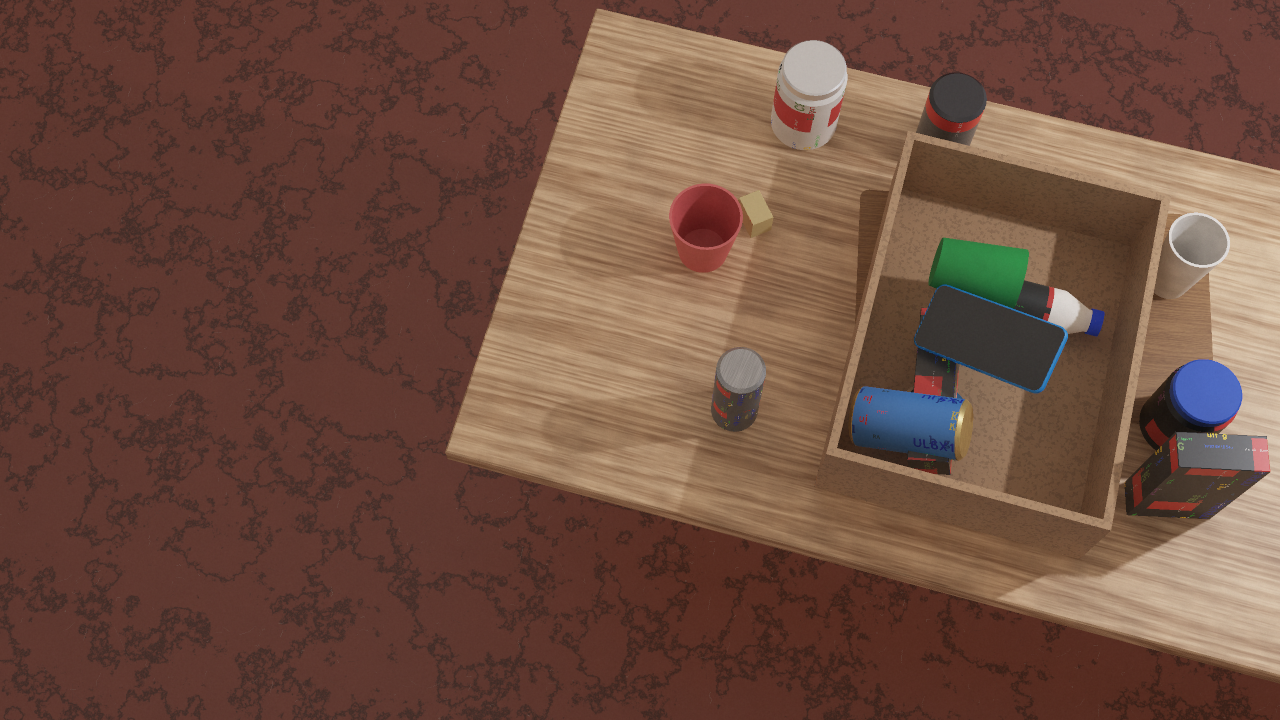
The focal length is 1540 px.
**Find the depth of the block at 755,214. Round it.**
roughly 1.8 meters

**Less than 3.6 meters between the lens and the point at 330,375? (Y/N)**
Y

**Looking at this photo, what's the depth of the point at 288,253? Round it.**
roughly 2.6 meters

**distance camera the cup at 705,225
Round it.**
roughly 1.8 meters

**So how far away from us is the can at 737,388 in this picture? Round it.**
roughly 1.6 meters

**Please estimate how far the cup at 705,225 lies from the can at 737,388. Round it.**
roughly 0.3 meters

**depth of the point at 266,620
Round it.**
roughly 2.4 meters

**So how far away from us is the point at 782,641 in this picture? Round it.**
roughly 2.4 meters

